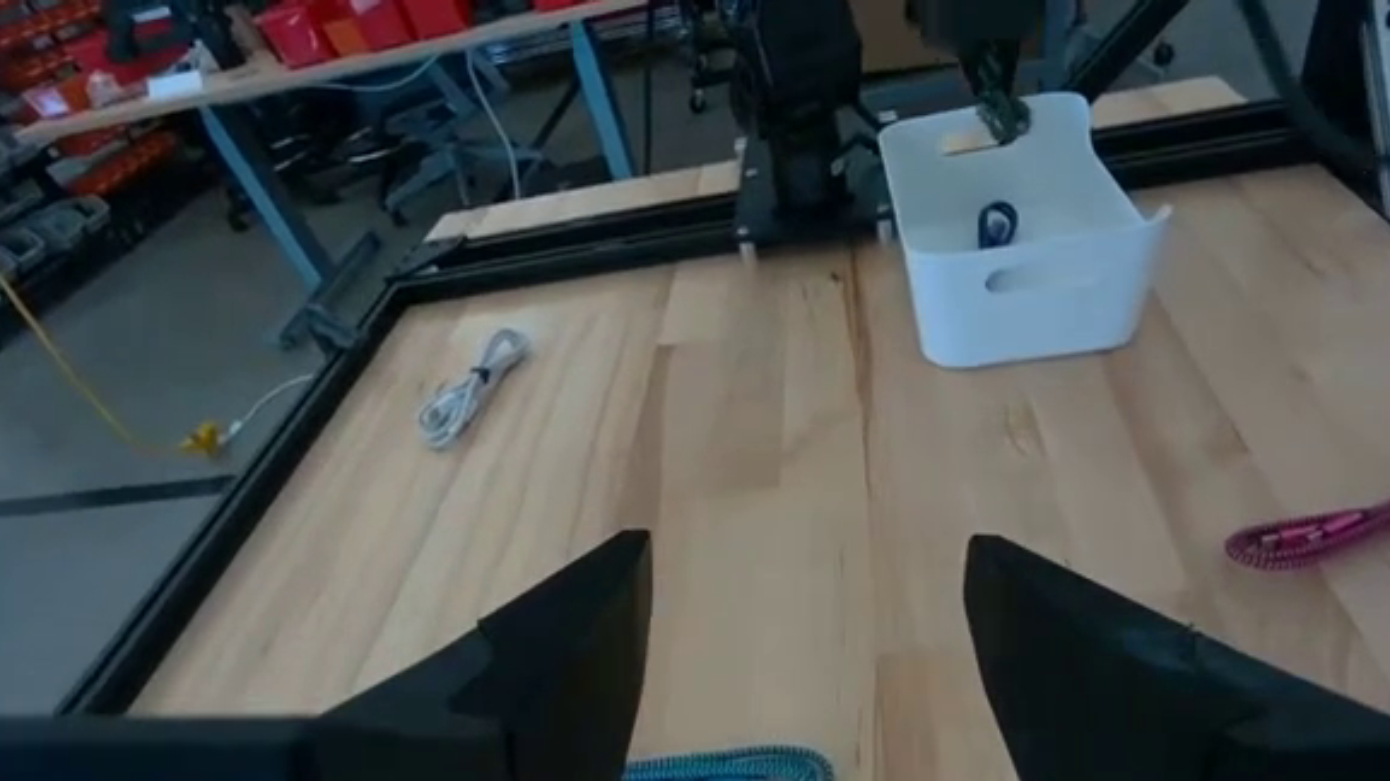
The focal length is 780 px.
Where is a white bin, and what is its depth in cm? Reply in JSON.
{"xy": [1032, 300], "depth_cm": 42.7}
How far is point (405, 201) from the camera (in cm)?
338.9
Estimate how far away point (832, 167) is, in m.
0.59
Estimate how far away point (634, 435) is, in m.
0.48
